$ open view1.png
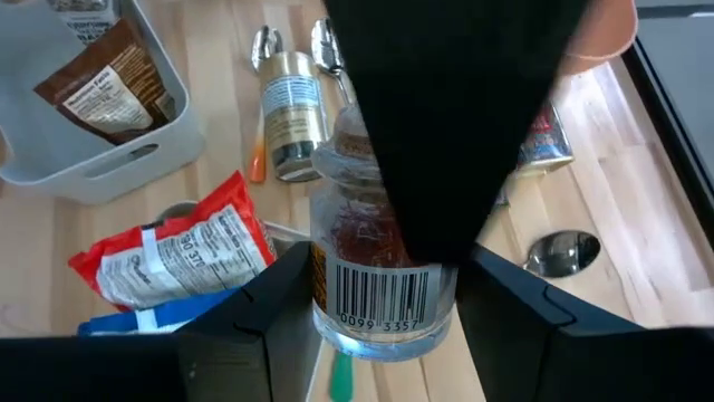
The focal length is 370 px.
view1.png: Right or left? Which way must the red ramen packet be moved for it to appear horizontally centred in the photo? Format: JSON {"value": "right"}
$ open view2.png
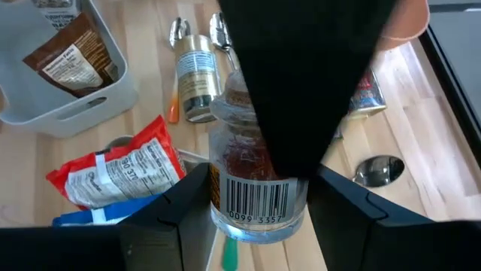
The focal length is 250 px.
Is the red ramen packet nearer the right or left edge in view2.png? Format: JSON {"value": "left"}
